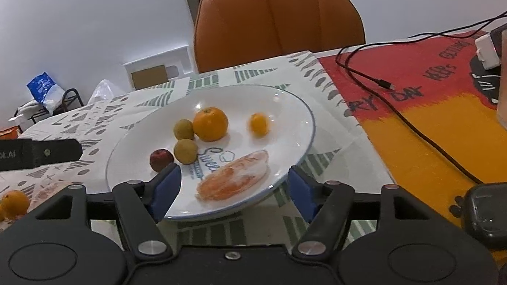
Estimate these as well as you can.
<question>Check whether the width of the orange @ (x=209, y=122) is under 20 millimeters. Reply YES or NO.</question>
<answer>NO</answer>
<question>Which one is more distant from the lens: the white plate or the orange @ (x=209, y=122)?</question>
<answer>The orange is further away.</answer>
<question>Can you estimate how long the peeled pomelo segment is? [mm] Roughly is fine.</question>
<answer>Roughly 67 millimeters.</answer>
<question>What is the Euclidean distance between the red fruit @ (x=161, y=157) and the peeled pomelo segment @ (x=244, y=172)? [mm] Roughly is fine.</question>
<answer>95 millimeters or so.</answer>
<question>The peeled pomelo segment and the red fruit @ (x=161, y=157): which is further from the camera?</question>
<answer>Farther: the red fruit</answer>
